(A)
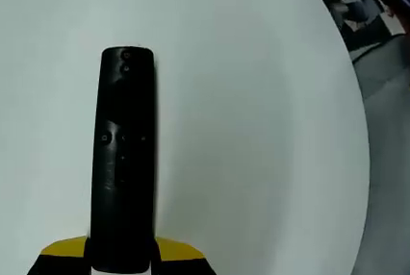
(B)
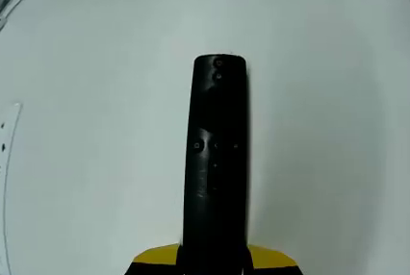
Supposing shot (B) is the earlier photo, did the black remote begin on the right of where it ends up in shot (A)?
yes
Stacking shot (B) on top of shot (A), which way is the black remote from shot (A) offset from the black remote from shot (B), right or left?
left
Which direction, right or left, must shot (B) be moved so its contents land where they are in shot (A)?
left
